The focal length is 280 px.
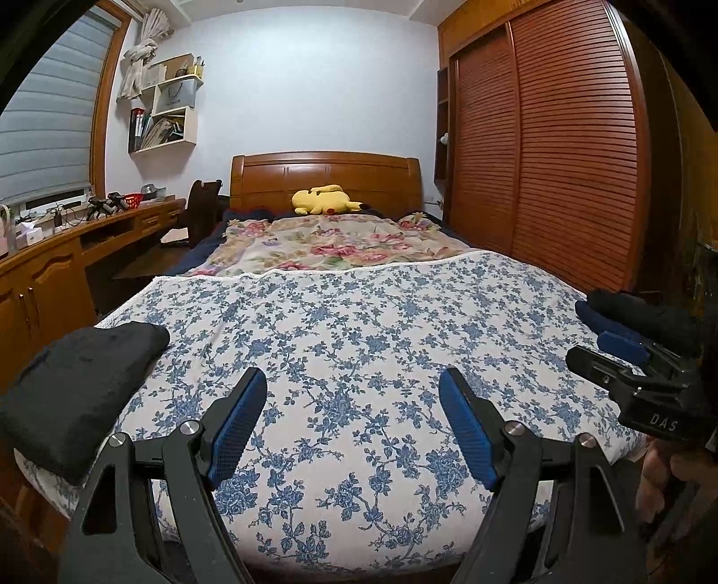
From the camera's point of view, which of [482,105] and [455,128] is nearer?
[482,105]

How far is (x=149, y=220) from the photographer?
136.0 centimetres

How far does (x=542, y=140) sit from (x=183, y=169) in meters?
2.351

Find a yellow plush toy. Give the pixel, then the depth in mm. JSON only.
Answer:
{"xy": [323, 205], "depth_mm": 1773}

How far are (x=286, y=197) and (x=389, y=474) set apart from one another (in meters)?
1.932

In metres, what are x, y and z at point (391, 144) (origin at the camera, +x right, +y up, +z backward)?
(0.305, 1.218, -1.898)

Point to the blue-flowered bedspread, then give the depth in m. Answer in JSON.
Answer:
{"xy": [359, 324], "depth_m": 0.608}

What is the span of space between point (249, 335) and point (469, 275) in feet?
2.378

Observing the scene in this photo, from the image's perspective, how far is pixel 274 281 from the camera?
0.809 meters

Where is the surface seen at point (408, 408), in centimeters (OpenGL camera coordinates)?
(8.0, -15.0, -36.6)

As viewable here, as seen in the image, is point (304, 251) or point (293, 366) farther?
point (304, 251)

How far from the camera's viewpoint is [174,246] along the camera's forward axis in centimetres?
145.8

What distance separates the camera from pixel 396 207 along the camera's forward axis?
201.7 cm

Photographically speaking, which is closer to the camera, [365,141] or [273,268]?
[273,268]

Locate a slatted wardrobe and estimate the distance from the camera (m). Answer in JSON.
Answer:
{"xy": [561, 148], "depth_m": 0.757}

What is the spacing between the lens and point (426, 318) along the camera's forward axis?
0.638m

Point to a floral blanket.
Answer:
[332, 245]

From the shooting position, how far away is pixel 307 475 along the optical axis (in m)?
0.251

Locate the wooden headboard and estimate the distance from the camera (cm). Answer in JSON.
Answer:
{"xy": [328, 175], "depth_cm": 187.9}

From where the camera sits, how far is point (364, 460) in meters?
0.276

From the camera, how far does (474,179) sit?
4.694ft

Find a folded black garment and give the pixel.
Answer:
[76, 387]

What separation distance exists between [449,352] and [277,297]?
17.71 inches
